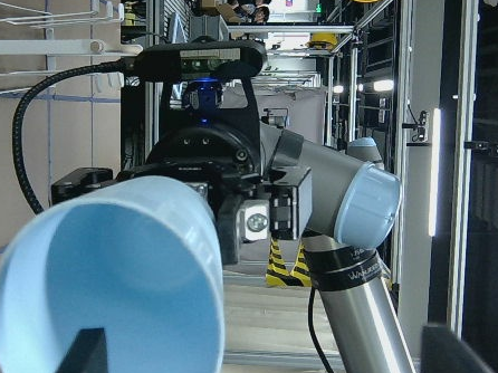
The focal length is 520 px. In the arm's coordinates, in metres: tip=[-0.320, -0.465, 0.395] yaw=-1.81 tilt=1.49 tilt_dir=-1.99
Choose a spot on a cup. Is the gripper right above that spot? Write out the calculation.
Cup: at (106, 290)
Where the gripper would land: (5, 322)
Gap right in the picture ≈ 0.050 m
Gap up in the picture ≈ -0.018 m (measured in the arm's xy plane; from this camera angle, the point appears above the landing spot)
Picture right, in the arm's axes = (cos(yaw), sin(yaw)) = (cos(-1.81), sin(-1.81)) = (-0.237, -0.972)
Picture up, in the arm's axes = (-sin(yaw), cos(yaw)) = (0.972, -0.237)
Move = gap right × picture right + gap up × picture up = 0.050 × (-0.237, -0.972) + (-0.018) × (0.972, -0.237) = (-0.029, -0.044) m
Goal = tip + move = (-0.320, -0.465) + (-0.029, -0.044) = (-0.349, -0.509) m
Distance to move = √((-0.029)² + (-0.044)²) = 0.053 m
Lined up (within 0.02 m)? 0.053 ≥ 0.02, so no
